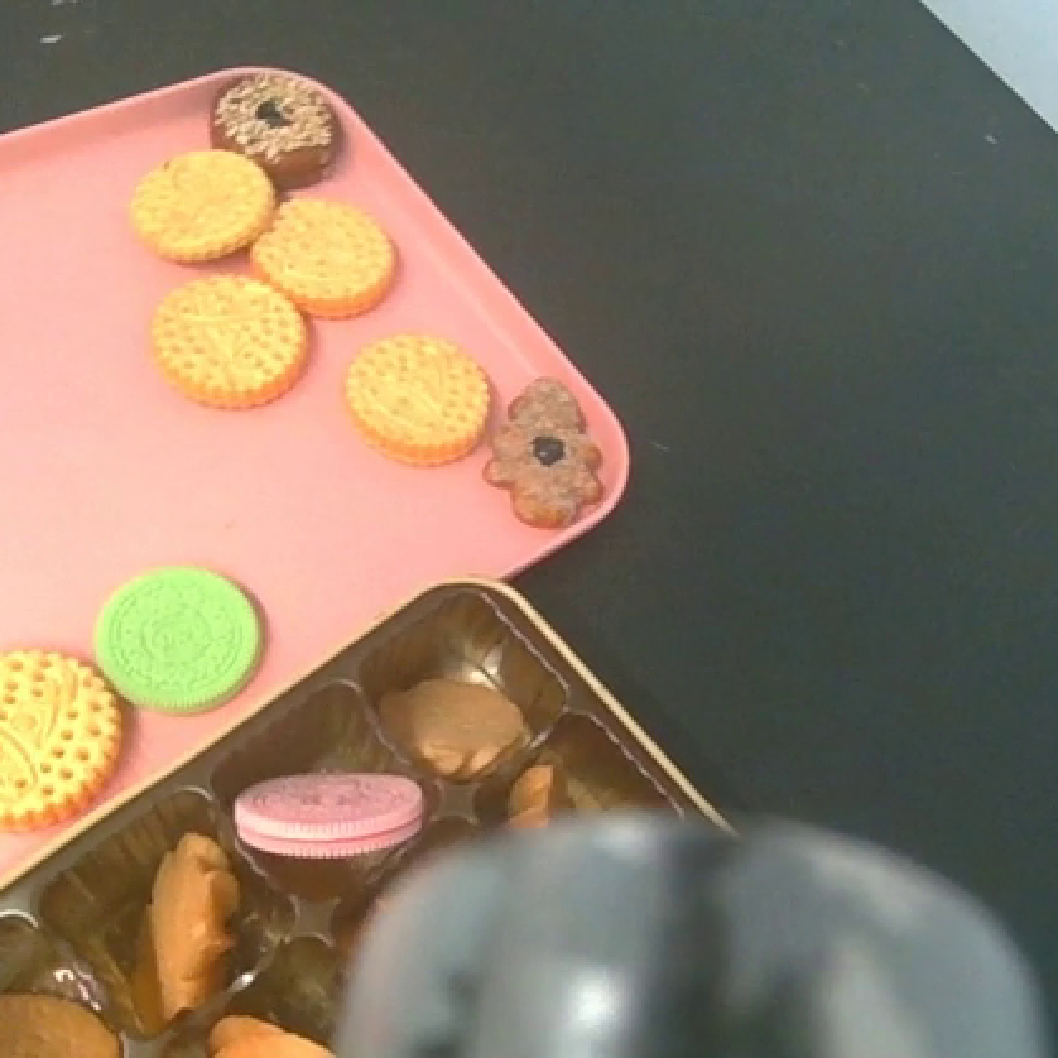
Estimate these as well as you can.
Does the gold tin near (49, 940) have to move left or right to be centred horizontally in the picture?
Right
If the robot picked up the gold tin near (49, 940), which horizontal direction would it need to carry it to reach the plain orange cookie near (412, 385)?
Right
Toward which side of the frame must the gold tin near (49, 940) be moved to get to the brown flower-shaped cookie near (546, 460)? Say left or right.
Right
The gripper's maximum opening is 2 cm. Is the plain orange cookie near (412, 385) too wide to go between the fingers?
Yes
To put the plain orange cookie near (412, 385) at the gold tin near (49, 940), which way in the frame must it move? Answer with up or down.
Down
